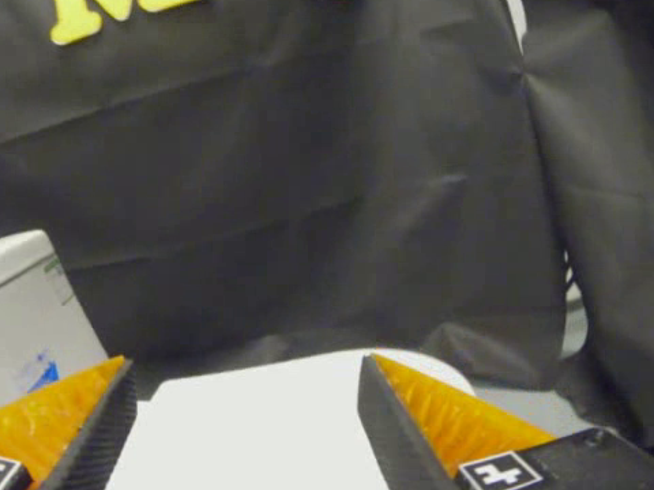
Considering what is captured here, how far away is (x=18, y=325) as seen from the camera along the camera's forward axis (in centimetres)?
43.0

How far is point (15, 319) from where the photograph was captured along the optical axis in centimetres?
42.9

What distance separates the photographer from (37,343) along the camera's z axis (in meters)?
0.451

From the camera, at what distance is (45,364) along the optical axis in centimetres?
45.2

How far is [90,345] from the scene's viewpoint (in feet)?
1.829

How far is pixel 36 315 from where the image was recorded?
470 mm
